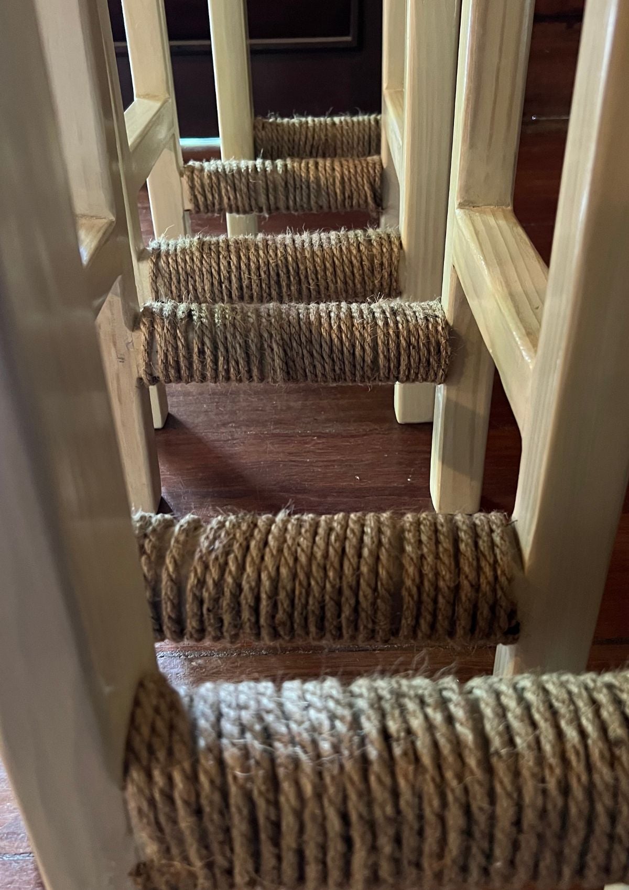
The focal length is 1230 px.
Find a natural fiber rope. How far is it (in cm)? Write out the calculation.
Pixel: (329, 577)
Opposite edges: (142, 571), (509, 579)
Span in pixels = sqrt((509 - 142)^2 + (579 - 571)^2) = 367 px
Physical span ≈ 30.0 cm
Depth = focal length * physical span / span in pixels = 1230 * 30.0 / 367 = 100.5 cm
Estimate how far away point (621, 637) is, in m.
1.364
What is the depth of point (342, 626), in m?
1.008
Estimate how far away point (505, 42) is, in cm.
117.9
